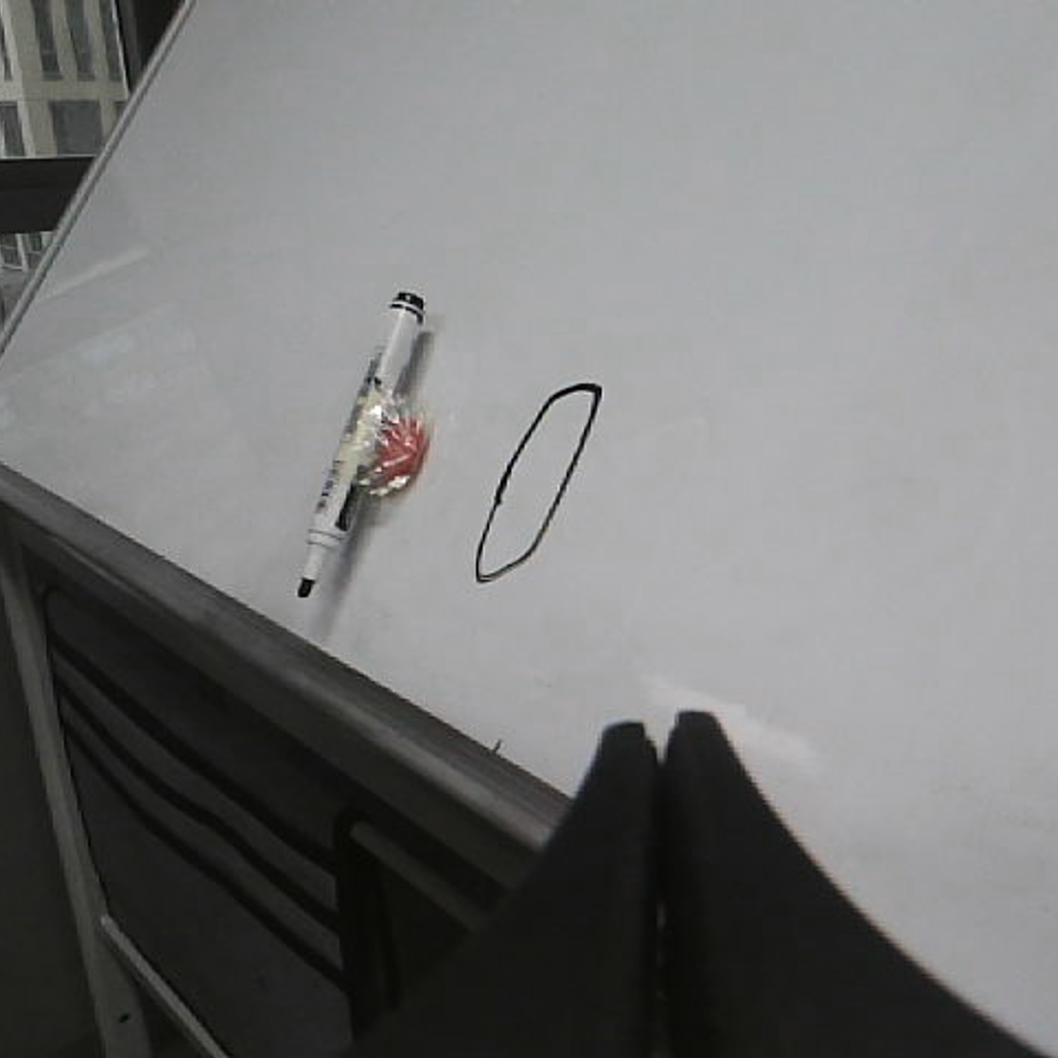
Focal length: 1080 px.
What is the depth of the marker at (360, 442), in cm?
45.6
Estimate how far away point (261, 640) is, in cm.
46.8
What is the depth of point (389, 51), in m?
0.587
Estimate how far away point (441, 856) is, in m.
0.477
